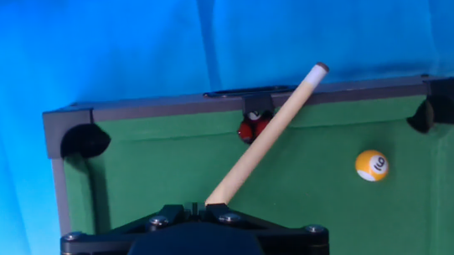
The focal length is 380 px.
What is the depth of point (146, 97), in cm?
37.4
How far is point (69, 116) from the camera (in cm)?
30.4
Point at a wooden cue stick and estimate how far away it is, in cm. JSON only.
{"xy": [252, 155], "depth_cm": 29.0}
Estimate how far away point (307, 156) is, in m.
0.33
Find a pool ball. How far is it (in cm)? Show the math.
Pixel: (371, 161)
Opposite edges: (371, 150), (371, 181)
Apparent size = 181 − 150 = 31 px
Real size ≈ 2.5 cm
Depth = focal length × real size ÷ apparent size = 380 × 2.5 ÷ 31 = 30.6 cm
